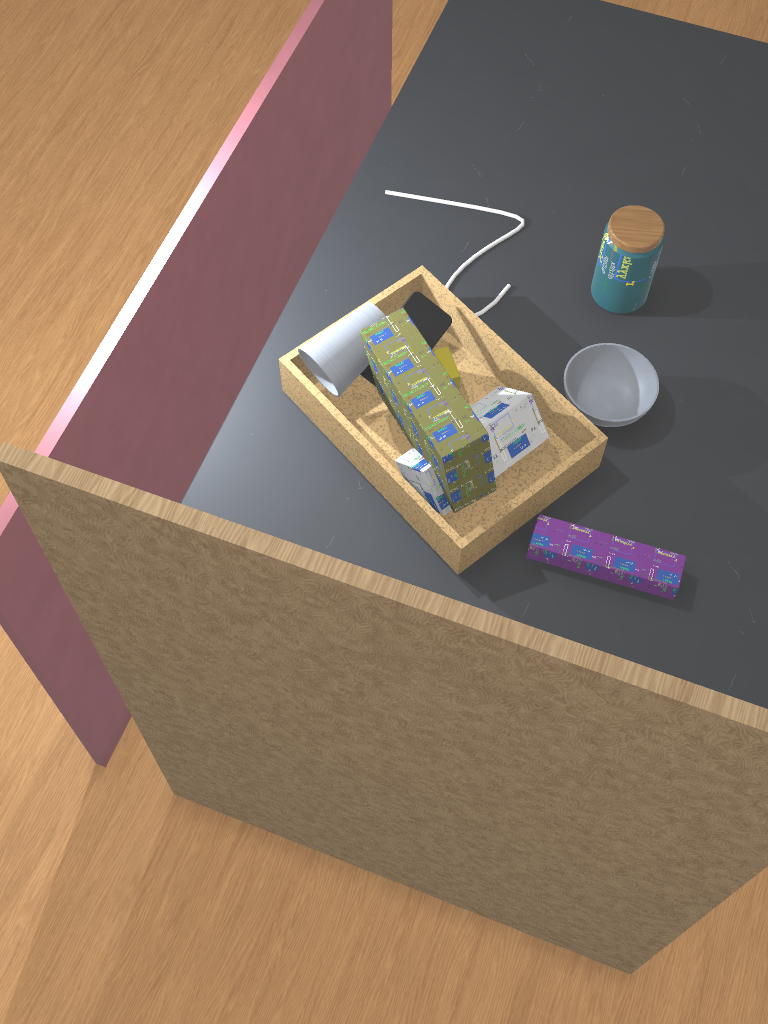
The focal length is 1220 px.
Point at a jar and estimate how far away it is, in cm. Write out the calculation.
Location: (627, 259)
Edges: (614, 312), (641, 206)
Apparent size = √((641 - 614)² + (312 - 206)²) = 109 px
Physical size ≈ 16.1 cm
Distance = focal length × physical size / apparent size = 1220 × 16.1 / 109 = 180.2 cm
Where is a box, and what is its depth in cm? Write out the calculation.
Location: (430, 409)
Edges: (375, 322), (485, 495)
Apparent size = √((485 - 375)² + (495 - 322)²) = 205 px
Physical size ≈ 26.3 cm
Distance = focal length × physical size / apparent size = 1220 × 26.3 / 205 = 156.5 cm
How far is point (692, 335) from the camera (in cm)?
178.8
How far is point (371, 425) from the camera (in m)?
1.71
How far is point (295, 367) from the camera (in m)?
1.67
